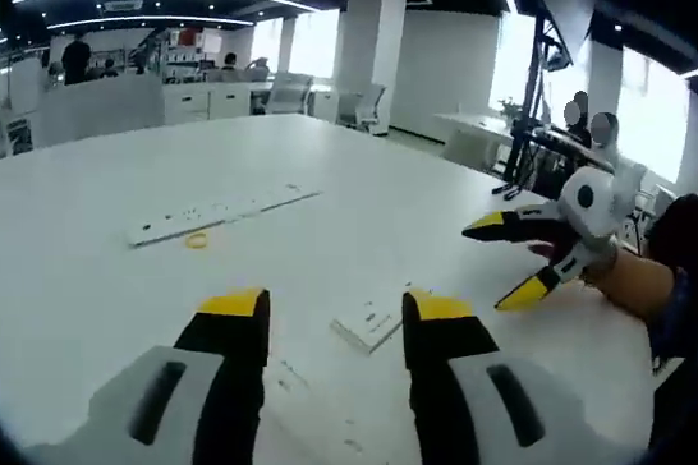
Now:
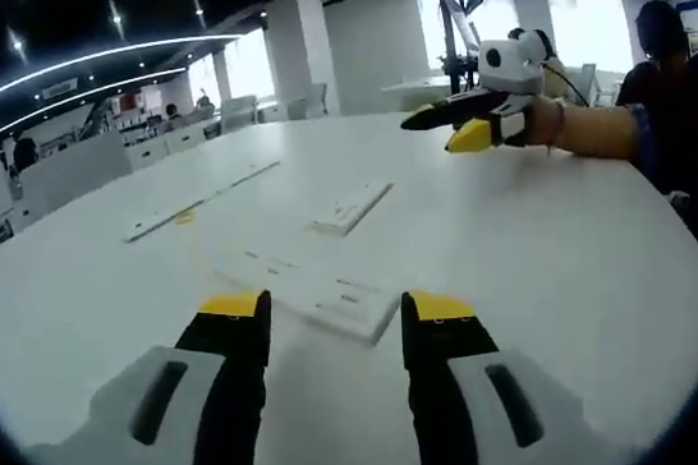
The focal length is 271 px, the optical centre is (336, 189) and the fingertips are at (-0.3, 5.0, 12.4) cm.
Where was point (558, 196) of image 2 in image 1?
[573, 341]
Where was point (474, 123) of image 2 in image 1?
[535, 284]
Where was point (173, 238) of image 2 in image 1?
[182, 259]
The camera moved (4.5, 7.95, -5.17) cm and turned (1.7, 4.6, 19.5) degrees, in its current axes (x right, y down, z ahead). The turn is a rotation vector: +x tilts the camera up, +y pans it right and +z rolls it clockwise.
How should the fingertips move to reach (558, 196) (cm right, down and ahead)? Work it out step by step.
In image 1: (573, 341)
Lens distortion: too large to triangulate
Estimated depth ≈ 20.2 cm
Right of the camera ≈ 22.0 cm
Down from the camera ≈ 0.7 cm
From the fingertips = (right, down, depth) - fingertips = (22.0, 0.7, 20.2) - (-0.3, 5.0, 12.4) = (22.3, -4.3, 7.8) cm
Between the fingers? no
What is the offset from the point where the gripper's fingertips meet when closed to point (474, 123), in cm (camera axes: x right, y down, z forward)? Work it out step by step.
In image 1: (535, 284)
Lens distortion: too large to triangulate
Estimated depth ≈ 23.2 cm
Right of the camera ≈ 13.4 cm
Down from the camera ≈ -6.4 cm
From the fingertips = (right, down, depth) - fingertips = (13.4, -6.4, 23.2) - (-0.3, 5.0, 12.4) = (13.7, -11.4, 10.8) cm
Between the fingers? no
